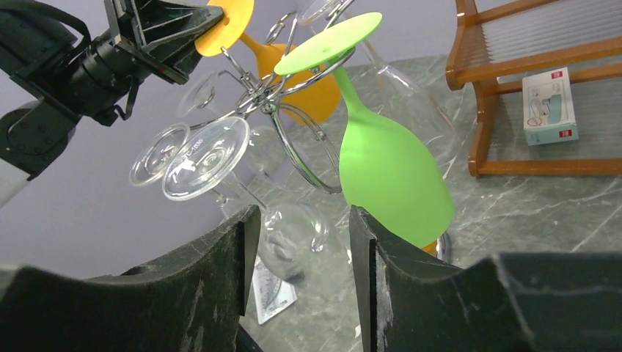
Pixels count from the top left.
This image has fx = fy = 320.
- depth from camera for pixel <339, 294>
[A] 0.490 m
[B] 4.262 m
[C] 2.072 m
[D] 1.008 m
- [A] 0.490 m
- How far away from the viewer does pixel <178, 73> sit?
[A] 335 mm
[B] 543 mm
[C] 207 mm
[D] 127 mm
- [A] 335 mm
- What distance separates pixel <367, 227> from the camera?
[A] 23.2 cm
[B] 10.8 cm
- [B] 10.8 cm
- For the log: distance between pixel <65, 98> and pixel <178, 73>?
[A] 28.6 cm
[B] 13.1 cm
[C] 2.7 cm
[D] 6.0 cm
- [B] 13.1 cm
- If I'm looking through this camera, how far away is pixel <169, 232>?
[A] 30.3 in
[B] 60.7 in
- [A] 30.3 in
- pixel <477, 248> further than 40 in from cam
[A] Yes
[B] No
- [B] No
